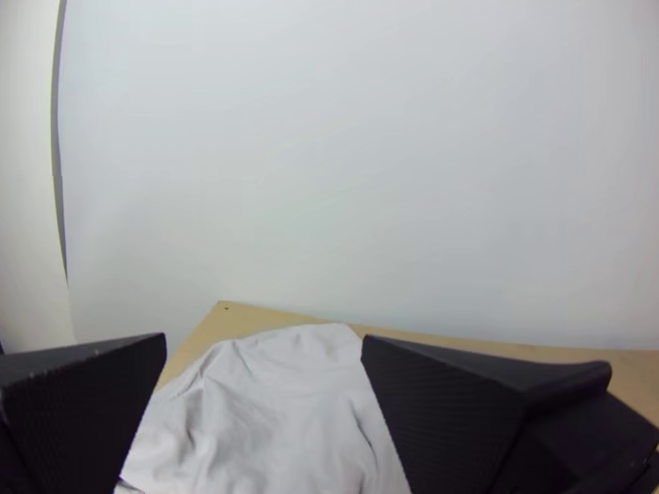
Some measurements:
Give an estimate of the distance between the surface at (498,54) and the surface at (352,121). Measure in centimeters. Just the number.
28.1
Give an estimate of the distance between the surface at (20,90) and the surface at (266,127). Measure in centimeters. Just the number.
66.2
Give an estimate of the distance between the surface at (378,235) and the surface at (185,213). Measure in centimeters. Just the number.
33.0
